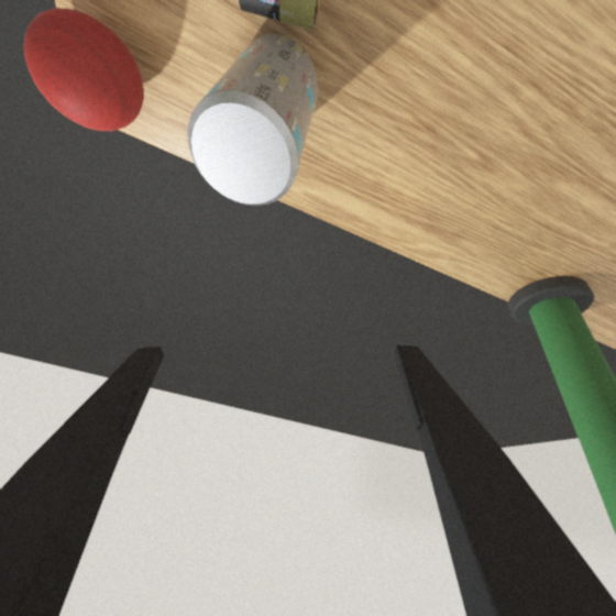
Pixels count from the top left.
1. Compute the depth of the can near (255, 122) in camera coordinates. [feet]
0.5
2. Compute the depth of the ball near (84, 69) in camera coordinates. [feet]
0.6
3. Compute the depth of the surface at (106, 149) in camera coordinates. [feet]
4.0
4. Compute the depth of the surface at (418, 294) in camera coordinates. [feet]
5.7
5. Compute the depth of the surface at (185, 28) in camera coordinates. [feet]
0.7
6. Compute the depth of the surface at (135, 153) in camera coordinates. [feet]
4.0
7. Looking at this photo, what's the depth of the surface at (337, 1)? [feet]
0.6
